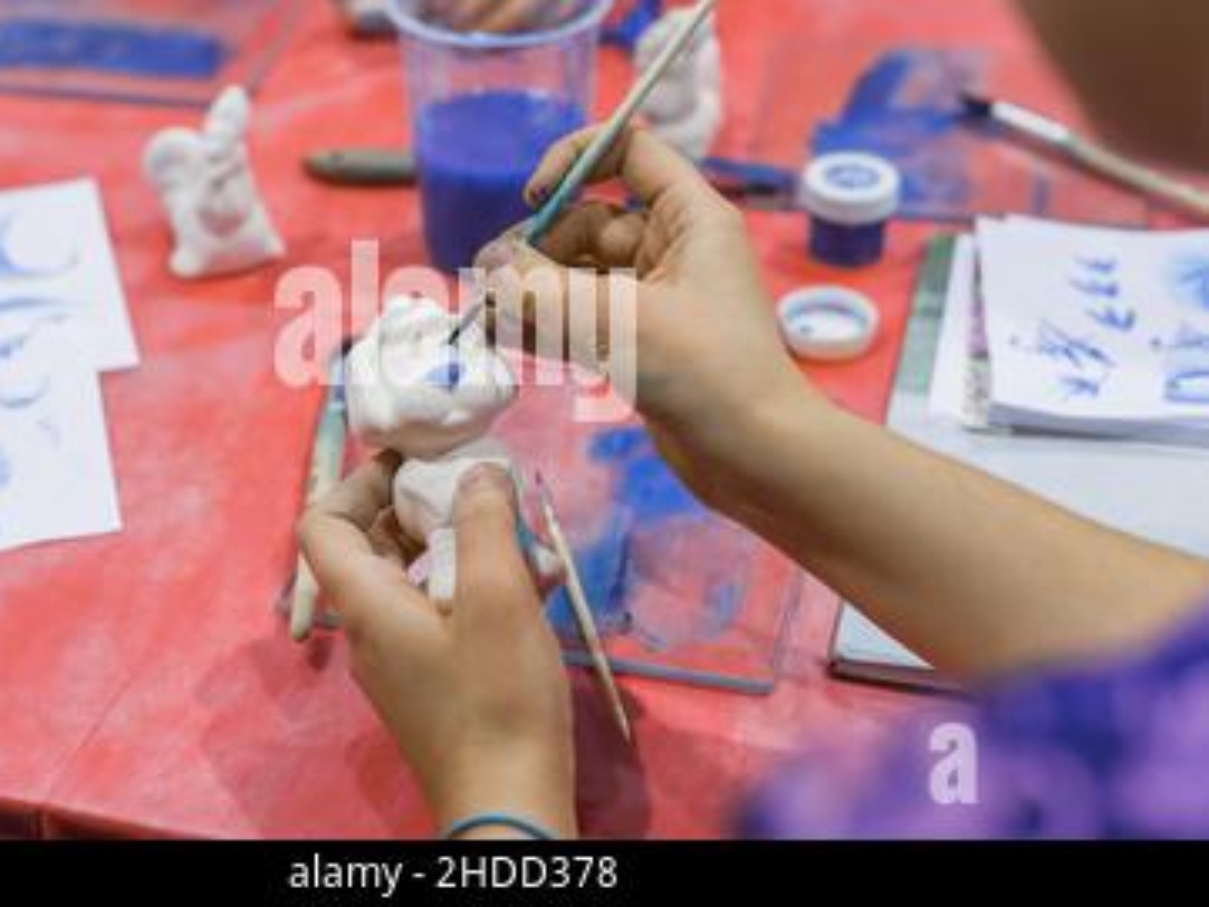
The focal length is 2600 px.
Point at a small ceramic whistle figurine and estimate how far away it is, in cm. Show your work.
Pixel: (430, 426)
Edges: (406, 299), (453, 597)
Span in pixels = sqrt((453 - 406)^2 + (597 - 299)^2) = 302 px
Physical span ≈ 9.3 cm
Depth = focal length * physical span / span in pixels = 2600 * 9.3 / 302 = 80.1 cm
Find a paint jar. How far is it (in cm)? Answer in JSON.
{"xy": [493, 81], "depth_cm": 95.6}
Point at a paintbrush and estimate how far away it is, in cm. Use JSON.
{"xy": [614, 125], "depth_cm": 80.9}
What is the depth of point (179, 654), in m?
0.811
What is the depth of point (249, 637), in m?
0.815
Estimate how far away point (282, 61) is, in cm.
112.4
